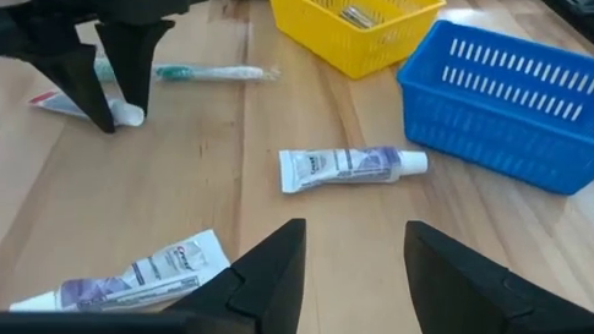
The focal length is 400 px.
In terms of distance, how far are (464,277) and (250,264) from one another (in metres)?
0.040

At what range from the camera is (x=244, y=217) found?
0.254 meters

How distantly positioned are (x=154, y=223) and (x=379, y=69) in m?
0.239

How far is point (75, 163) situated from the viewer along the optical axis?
28.9 cm

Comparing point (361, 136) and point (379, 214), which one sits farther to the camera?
point (361, 136)

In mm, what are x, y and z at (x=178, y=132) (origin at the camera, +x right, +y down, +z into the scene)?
(-90, -26, 310)

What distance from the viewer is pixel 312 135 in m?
0.309

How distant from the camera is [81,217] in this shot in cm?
25.5

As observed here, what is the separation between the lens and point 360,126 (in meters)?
0.316

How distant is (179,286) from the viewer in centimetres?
21.2

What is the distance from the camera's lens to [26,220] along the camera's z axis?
0.254 meters

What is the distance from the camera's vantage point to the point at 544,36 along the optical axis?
426mm

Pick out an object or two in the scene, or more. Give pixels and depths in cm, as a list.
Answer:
- blue slatted bin (523, 103): 32.6 cm

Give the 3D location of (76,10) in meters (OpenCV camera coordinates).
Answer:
(-0.135, -0.096, 0.253)

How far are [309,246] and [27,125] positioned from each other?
0.788ft

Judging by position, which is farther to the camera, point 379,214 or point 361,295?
point 379,214

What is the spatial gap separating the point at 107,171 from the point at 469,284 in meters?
0.268

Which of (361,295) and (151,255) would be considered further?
(151,255)
